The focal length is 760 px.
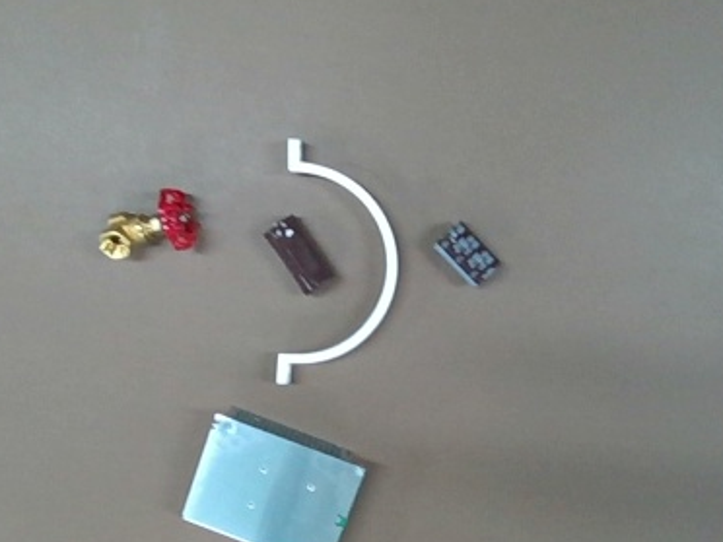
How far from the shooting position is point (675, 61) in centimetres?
62.0

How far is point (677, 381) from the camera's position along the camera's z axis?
2.069 ft

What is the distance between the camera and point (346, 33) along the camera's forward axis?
62.1cm

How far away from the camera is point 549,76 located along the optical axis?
621 mm

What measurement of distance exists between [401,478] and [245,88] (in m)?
0.350

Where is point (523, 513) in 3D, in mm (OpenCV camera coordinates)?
(138, 207, 637)

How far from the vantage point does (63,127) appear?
24.66 inches

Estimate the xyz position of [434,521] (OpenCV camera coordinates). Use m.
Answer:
(0.063, 0.216, 0.637)

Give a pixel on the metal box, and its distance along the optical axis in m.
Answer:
(276, 498), 0.604 m

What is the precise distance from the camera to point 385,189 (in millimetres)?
626

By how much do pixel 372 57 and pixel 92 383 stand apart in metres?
0.360

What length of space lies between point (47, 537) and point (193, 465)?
0.156 meters

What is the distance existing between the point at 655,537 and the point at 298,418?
318 mm

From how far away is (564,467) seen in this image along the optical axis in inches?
24.99

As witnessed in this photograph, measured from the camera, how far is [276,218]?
0.628m
